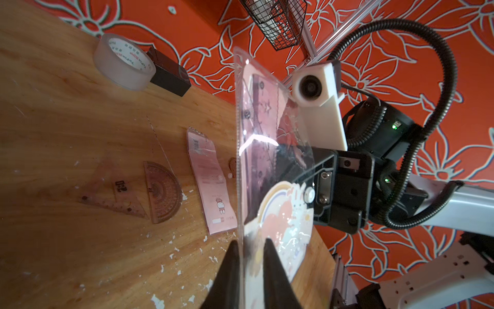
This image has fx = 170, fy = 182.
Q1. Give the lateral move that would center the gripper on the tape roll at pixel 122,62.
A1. Left 0.235 meters

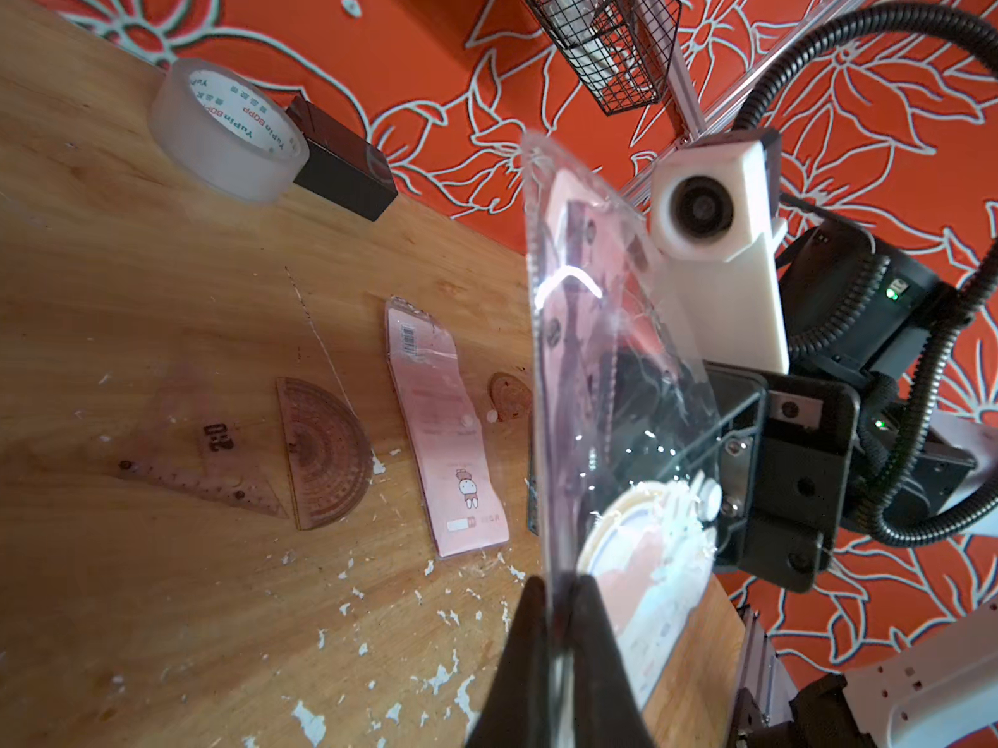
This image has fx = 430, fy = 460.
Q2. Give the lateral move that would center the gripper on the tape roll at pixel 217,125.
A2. Left 0.251 meters

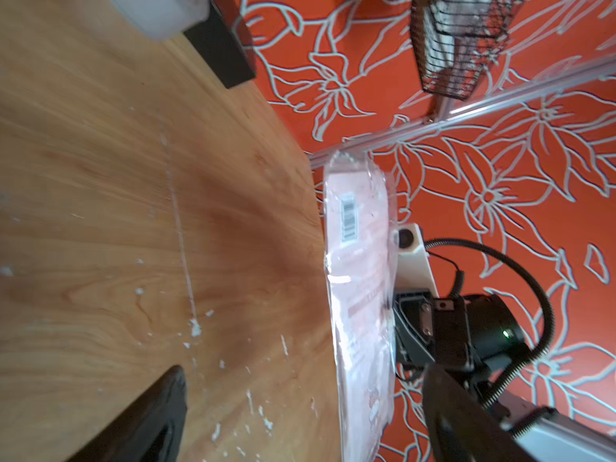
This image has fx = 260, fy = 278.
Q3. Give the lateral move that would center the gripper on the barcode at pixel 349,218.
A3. Right 0.028 meters

